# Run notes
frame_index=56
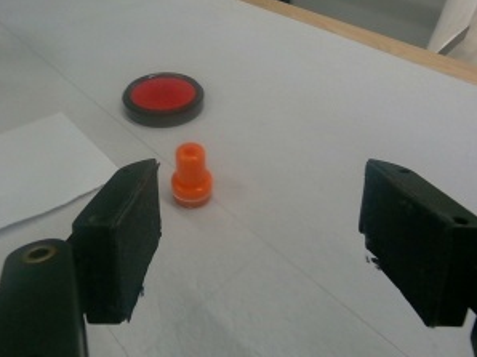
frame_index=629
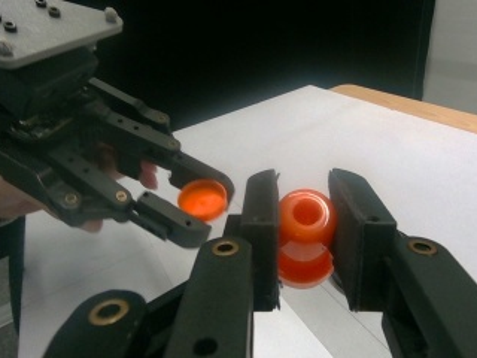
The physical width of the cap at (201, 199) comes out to 2.7 centimeters.
